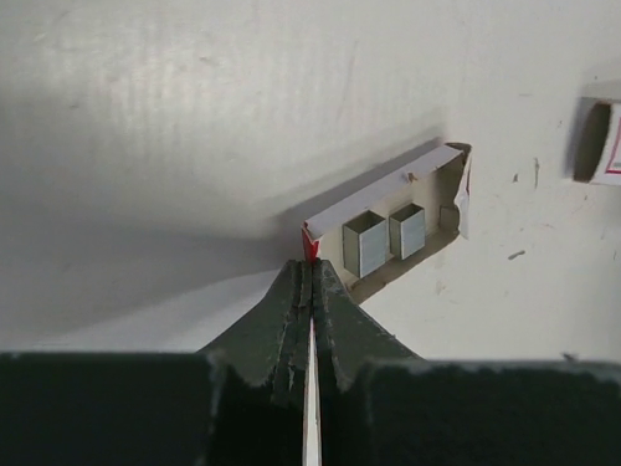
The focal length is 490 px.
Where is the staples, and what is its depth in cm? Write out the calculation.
Position in the image: (385, 239)
Edges: (364, 213), (367, 274)
Size in pixels = sqrt((367 - 364)^2 + (274 - 213)^2) = 61 px
Physical size: about 2.0 cm
Distance from the camera = focal length * physical size / size in pixels = 490 * 2.0 / 61 = 16.1 cm
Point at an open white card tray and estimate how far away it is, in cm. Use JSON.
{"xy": [379, 187], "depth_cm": 16.0}
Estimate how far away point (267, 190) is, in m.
0.143
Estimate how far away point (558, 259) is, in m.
0.263
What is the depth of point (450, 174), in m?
0.180
